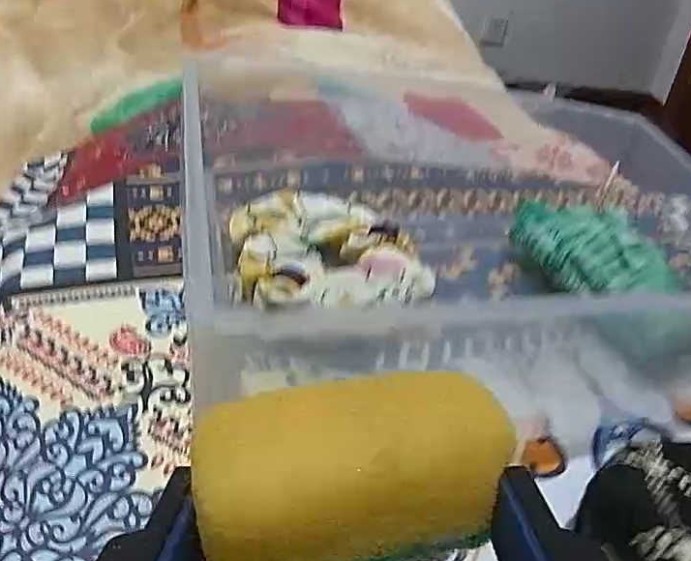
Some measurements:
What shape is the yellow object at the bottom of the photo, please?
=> It is roughly a rectangular block with rounded corners.
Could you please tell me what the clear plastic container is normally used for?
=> It is normally used for storing or carrying things.
Can you tell if the yellow sponge at (349, 465) is closer to the camera than point (674, 427)? Answer yes or no.
=> Yes.
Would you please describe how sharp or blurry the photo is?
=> Somewhat blurry and soft.
